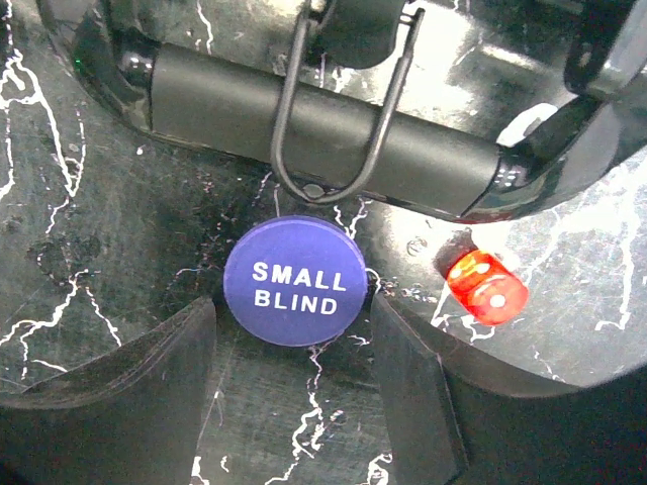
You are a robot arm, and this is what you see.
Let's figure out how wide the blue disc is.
4.5 centimeters
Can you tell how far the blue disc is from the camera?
13.1 centimeters
